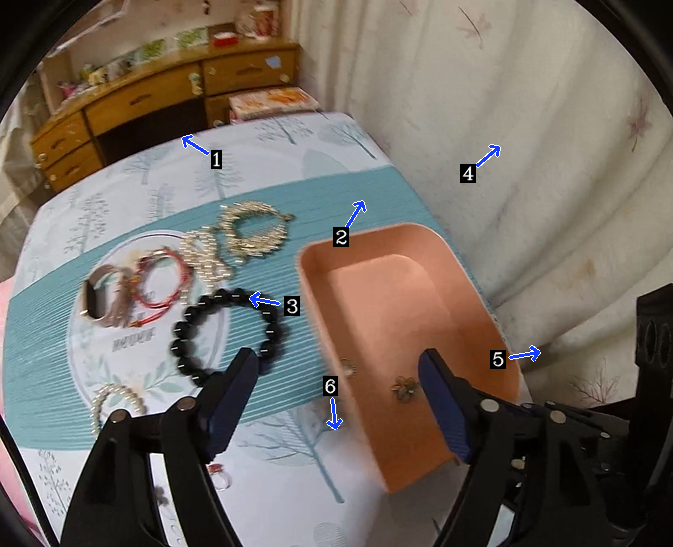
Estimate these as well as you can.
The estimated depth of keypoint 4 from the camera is 25.4 centimetres.
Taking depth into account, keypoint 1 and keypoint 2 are 32.4 centimetres apart.
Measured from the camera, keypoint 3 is 20.1 centimetres away.
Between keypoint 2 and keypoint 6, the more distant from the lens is keypoint 2.
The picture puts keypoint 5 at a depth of 24.8 centimetres.
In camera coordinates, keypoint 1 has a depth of 32.5 centimetres.
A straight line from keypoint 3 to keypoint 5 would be 33.9 centimetres long.
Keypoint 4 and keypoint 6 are 36.6 centimetres apart.
